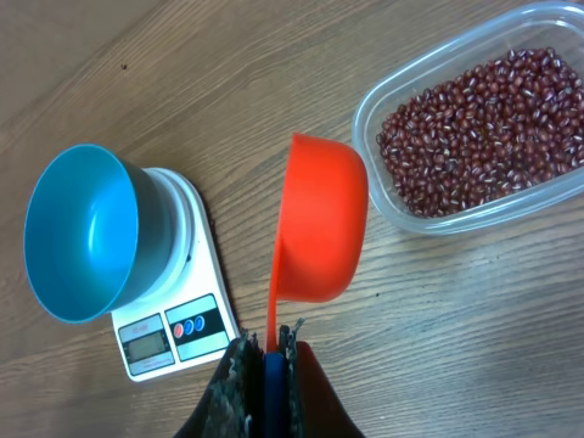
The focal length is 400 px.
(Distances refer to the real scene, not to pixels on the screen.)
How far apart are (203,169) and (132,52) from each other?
0.210 m

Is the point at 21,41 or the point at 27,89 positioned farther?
the point at 27,89

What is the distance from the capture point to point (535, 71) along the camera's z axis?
0.265 m

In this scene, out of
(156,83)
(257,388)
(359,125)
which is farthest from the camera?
(156,83)

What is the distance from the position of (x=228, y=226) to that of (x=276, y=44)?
196 mm

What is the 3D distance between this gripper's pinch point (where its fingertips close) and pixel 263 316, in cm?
29.5

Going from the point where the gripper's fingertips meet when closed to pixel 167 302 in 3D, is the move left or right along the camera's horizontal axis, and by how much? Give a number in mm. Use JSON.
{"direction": "left", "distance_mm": 127}

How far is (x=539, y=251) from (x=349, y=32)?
0.251 meters

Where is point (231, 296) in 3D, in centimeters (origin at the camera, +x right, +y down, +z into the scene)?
(-6.1, 7.9, 40.1)

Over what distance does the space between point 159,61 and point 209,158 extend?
0.156 metres

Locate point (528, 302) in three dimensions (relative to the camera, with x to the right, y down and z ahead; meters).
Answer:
(0.172, 0.061, 0.289)

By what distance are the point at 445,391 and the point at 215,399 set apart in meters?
0.295

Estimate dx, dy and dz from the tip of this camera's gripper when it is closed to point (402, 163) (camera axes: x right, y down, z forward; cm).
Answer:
(8.4, -7.6, 20.1)

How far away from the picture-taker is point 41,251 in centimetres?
40.5

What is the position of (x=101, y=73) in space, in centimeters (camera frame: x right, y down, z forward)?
(-26.0, -19.9, 52.9)

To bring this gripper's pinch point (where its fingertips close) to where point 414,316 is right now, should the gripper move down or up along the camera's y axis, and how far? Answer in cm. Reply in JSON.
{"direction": "down", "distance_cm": 4.5}

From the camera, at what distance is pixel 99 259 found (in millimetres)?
430

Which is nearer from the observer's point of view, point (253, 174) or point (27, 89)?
point (253, 174)

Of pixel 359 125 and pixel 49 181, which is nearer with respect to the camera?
pixel 359 125

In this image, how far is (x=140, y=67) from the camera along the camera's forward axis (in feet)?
1.627

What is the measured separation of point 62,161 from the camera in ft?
1.261

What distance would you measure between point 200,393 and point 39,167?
413 mm

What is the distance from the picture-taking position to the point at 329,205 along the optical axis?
0.110 m

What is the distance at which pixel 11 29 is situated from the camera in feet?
1.537

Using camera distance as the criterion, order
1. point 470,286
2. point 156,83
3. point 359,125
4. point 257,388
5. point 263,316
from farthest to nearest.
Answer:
point 156,83 > point 263,316 > point 470,286 > point 359,125 > point 257,388

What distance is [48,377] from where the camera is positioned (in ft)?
1.690

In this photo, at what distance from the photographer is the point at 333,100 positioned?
0.373 m
